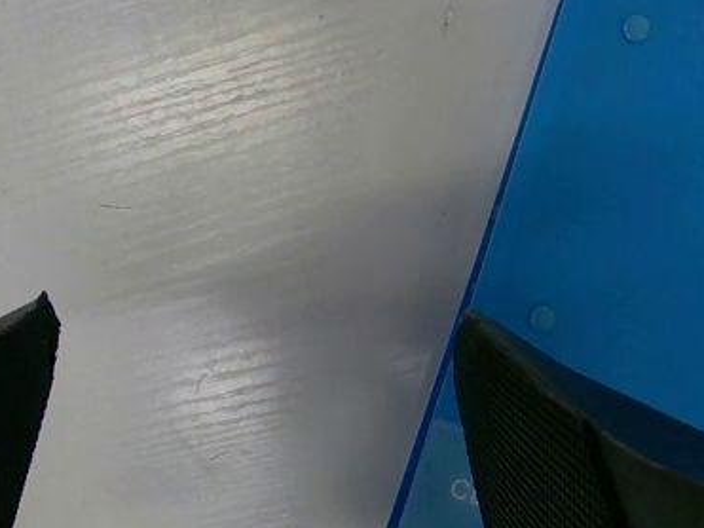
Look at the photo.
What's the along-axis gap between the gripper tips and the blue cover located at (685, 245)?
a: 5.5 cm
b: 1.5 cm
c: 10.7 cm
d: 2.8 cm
a

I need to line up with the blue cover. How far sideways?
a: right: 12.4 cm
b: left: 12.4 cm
a

